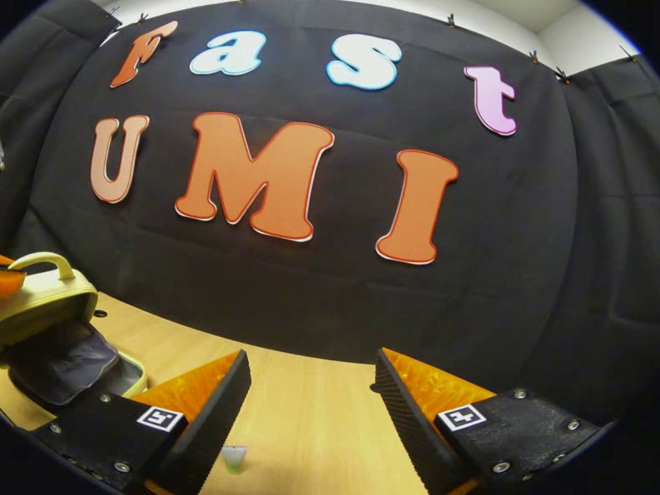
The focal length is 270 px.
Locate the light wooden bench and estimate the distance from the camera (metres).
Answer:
(308, 420), 0.450 metres

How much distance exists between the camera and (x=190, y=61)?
20.62 inches

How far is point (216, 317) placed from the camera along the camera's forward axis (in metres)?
0.651

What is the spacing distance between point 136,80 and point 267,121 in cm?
51.0

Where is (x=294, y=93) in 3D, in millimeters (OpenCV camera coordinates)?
(-74, -411, 549)

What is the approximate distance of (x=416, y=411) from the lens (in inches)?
3.19

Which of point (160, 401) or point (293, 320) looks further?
point (293, 320)

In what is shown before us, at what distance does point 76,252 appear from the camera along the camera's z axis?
2.045 ft

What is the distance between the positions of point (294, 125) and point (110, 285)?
2.528 feet

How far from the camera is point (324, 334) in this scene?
0.659 m

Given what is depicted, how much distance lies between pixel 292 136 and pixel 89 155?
66.9cm

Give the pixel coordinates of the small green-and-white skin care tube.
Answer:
[235,457]

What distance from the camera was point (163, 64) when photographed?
20.52 inches

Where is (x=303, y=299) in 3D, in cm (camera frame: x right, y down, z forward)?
(-6.1, 13.7, 63.7)

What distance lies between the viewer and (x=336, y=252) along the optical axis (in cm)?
61.5

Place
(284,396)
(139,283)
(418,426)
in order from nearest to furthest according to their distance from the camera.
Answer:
(418,426) → (284,396) → (139,283)

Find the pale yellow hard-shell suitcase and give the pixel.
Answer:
(38,307)

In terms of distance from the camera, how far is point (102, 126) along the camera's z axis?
1.775ft

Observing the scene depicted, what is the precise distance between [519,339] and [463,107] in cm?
78.7
